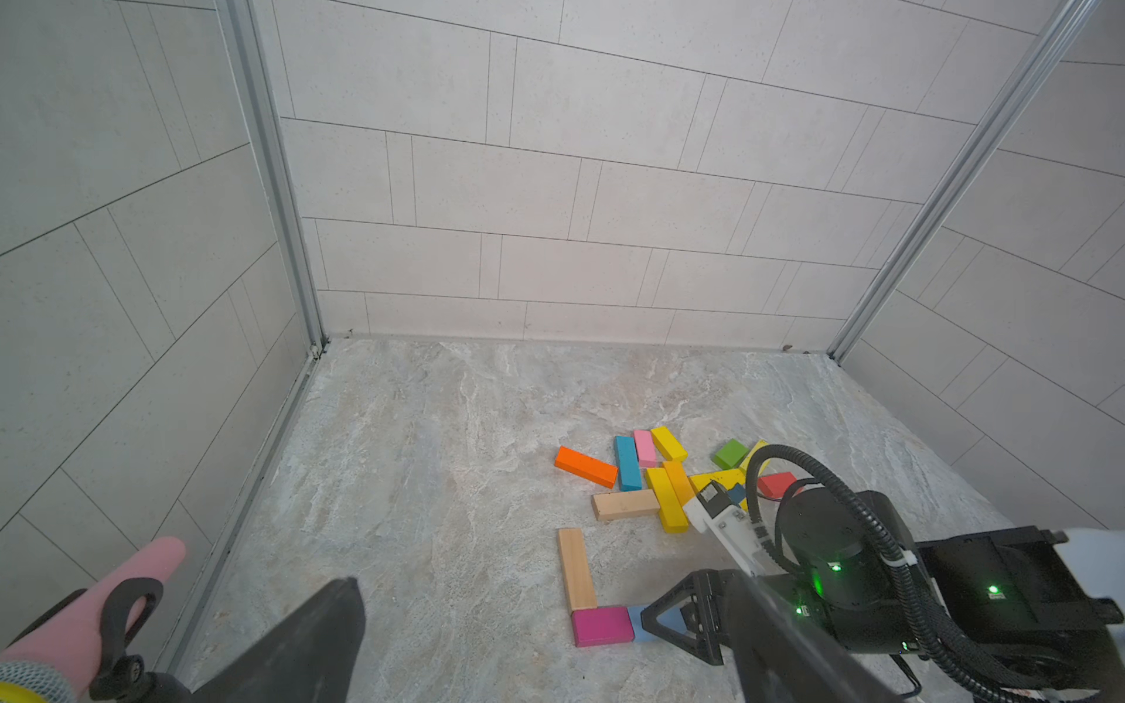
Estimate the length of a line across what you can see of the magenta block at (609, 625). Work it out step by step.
Real span: about 6.1 cm
Opposite edges: (573, 629), (631, 623)
Apparent span = sqrt((631 - 573)^2 + (629 - 623)^2) = 58 px
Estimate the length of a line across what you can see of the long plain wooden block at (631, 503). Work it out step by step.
Real span: about 9.0 cm
Opposite edges: (593, 508), (658, 501)
Apparent span = sqrt((658 - 593)^2 + (508 - 501)^2) = 65 px
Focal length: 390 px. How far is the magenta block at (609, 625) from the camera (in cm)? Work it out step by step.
Depth = focal length * real span / apparent span = 390 * 6.1 / 58 = 41.0 cm
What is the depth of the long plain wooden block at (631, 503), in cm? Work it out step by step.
Depth = focal length * real span / apparent span = 390 * 9.0 / 65 = 54.0 cm
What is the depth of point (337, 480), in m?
0.484
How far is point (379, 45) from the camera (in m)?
0.506
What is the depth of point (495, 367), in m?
0.691
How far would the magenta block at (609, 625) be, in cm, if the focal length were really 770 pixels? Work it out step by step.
Depth = focal length * real span / apparent span = 770 * 6.1 / 58 = 81.0 cm
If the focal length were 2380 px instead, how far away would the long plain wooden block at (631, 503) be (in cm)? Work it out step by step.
Depth = focal length * real span / apparent span = 2380 * 9.0 / 65 = 329.5 cm
